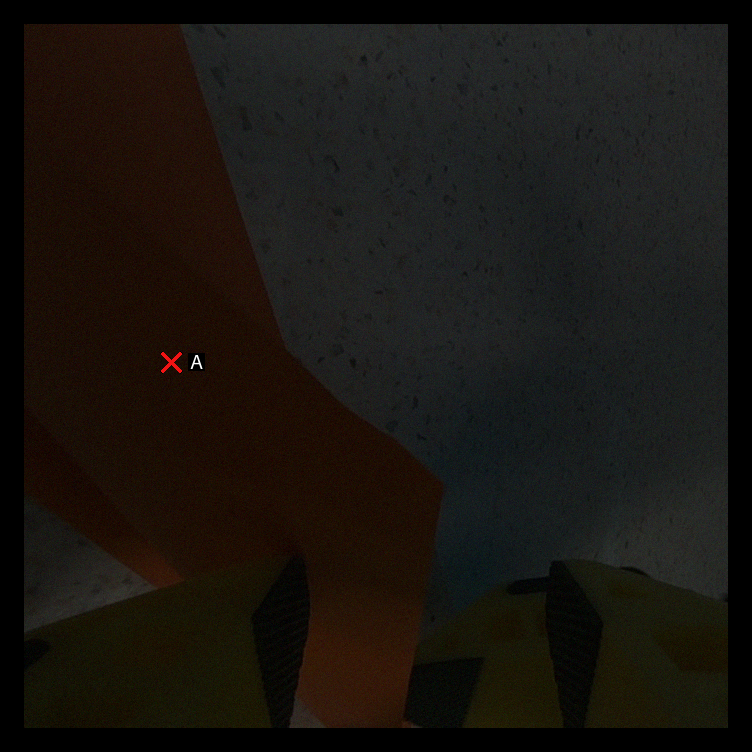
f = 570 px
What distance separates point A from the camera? 99mm
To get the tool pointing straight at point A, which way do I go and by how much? left 45mm; up 30mm
